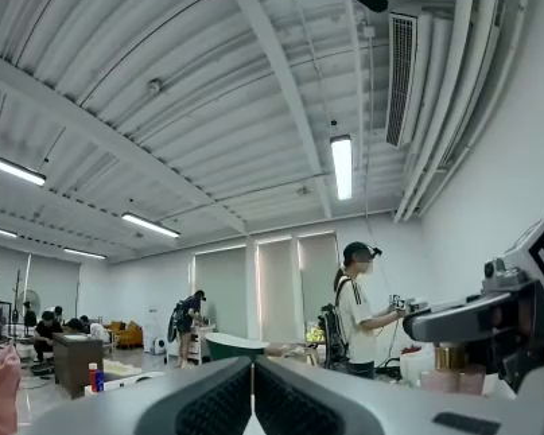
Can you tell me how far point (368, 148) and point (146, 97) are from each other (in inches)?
92.27

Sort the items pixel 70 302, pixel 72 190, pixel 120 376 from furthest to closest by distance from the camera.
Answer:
pixel 70 302 > pixel 72 190 > pixel 120 376

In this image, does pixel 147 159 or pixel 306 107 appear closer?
pixel 306 107

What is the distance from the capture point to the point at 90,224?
3286 millimetres

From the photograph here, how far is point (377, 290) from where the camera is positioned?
3189mm

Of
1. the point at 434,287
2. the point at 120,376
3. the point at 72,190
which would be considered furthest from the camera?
the point at 434,287

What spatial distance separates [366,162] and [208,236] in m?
3.479

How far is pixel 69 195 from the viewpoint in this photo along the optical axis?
241.8 cm

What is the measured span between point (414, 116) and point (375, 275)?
8.491 ft

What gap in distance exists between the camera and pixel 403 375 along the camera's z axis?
2.042 m

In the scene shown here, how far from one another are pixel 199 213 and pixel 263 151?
6.238ft

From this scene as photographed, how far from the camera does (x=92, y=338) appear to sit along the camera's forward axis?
65.58 inches

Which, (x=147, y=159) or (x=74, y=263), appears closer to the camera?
(x=147, y=159)

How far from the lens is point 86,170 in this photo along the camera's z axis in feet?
6.860

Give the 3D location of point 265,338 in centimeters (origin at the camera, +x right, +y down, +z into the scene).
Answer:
(-8.3, 237.2, 354.0)

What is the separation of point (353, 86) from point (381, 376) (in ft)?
12.062

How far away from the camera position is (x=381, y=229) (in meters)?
3.547

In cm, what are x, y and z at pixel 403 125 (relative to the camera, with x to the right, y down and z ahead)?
(117.9, -86.3, 169.2)

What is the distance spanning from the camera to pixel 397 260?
3241mm

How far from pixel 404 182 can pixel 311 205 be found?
5.139 ft

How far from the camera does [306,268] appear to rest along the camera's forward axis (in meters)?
3.852

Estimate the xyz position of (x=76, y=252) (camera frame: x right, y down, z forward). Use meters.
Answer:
(-4.837, 0.635, 3.702)
